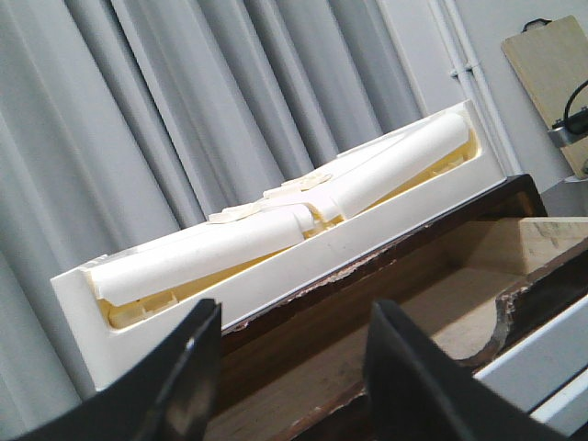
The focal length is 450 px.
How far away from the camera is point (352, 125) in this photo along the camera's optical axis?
101.5 centimetres

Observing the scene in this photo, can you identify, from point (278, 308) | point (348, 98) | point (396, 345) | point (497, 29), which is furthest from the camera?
point (497, 29)

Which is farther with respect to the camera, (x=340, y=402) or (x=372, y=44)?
(x=372, y=44)

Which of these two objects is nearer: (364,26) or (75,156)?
(75,156)

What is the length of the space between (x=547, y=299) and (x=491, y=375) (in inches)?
1.93

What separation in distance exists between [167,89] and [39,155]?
24.2 centimetres

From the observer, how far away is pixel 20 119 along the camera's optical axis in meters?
0.733

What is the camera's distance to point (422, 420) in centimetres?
7.6

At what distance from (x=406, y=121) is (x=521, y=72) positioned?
35.2 cm

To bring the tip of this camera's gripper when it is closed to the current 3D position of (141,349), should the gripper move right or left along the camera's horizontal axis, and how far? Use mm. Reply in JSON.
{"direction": "left", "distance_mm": 89}

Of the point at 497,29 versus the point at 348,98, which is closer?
the point at 348,98

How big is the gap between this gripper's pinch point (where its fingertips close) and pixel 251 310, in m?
0.181

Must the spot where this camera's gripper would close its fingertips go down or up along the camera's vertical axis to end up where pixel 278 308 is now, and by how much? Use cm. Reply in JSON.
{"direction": "down", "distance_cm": 3.5}

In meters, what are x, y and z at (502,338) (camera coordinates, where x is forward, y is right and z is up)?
(0.211, 0.096, -0.063)

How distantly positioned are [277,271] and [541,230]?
0.679ft

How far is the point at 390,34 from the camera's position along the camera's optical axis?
3.436 ft

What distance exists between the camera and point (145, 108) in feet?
2.633

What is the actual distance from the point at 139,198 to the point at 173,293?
54.8cm

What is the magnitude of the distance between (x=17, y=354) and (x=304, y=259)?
0.593 m

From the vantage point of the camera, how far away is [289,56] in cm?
92.4

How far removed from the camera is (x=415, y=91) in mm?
1065

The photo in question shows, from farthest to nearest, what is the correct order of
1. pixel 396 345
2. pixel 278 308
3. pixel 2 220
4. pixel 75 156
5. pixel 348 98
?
pixel 348 98, pixel 75 156, pixel 2 220, pixel 278 308, pixel 396 345

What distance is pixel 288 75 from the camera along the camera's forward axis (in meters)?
0.934

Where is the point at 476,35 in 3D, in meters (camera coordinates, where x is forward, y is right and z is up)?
(1.122, 0.446, 0.409)

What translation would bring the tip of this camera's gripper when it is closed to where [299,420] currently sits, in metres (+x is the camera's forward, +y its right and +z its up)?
(0.068, 0.003, -0.055)

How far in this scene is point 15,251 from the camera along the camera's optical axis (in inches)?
28.59

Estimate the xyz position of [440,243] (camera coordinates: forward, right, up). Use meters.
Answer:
(0.461, 0.148, -0.041)
